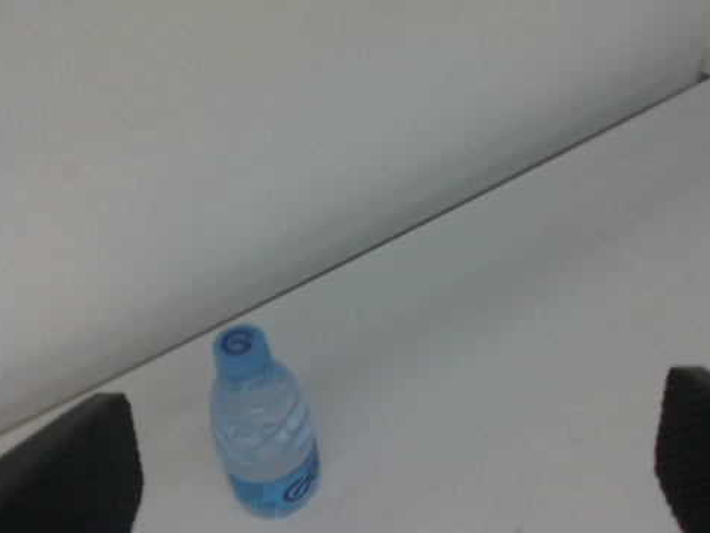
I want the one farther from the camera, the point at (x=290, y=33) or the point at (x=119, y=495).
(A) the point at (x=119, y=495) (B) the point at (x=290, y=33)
B
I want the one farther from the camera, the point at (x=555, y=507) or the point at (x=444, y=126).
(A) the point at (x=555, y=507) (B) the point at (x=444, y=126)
B
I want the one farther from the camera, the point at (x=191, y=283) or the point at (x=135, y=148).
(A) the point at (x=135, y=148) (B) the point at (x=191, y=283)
B
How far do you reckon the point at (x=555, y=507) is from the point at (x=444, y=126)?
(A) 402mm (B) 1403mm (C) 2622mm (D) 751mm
A
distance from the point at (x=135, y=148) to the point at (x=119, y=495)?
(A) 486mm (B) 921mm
A
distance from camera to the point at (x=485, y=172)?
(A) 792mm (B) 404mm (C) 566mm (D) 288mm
A
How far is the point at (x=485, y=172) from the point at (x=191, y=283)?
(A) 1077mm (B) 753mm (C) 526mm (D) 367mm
D
